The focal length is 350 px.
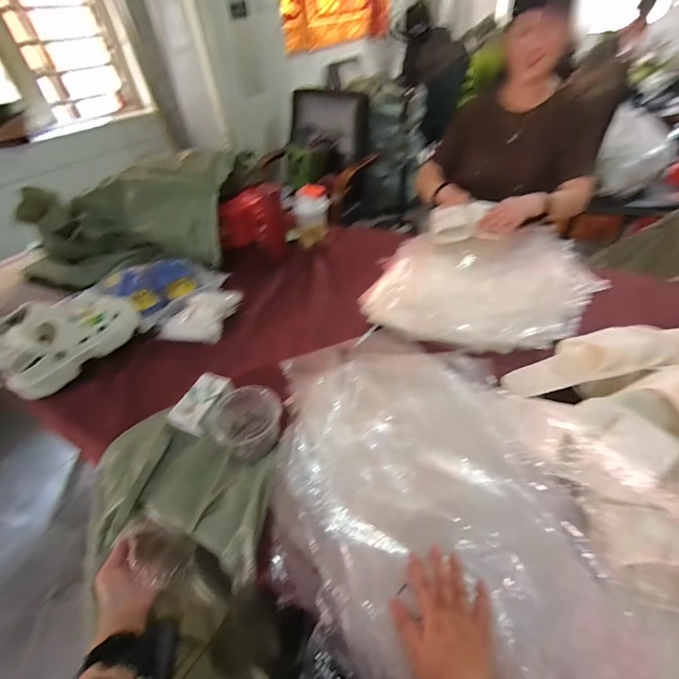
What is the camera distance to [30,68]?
58.90 inches

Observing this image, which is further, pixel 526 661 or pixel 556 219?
pixel 556 219

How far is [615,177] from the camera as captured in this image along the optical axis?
4.827ft

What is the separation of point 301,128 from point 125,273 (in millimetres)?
1376

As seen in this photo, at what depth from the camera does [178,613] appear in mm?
489

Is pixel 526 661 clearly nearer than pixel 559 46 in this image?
Yes

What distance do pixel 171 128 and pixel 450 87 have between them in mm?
1550

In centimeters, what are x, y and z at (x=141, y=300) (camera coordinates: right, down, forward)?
(-48.4, -9.5, 86.5)

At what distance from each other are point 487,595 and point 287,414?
15.48 inches

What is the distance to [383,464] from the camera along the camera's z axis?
0.553 metres

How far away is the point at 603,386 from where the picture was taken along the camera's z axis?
635 millimetres

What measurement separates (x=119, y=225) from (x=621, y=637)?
1.305 meters

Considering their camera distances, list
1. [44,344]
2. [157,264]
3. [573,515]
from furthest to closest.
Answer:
[157,264] > [44,344] > [573,515]

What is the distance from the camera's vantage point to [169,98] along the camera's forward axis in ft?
5.742

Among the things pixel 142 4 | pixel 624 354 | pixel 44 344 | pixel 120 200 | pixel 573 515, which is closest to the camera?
pixel 573 515

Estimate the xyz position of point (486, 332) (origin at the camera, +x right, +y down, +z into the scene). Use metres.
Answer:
(0.294, -0.015, 0.707)

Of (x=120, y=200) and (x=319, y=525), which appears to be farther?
(x=120, y=200)

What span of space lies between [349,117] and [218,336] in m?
1.454

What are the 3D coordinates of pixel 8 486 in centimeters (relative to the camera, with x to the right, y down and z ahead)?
(-112.2, 49.9, 119.8)

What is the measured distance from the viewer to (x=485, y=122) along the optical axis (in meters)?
1.073

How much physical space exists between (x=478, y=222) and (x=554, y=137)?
341mm

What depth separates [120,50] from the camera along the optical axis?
5.461ft

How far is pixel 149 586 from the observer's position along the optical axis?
488mm
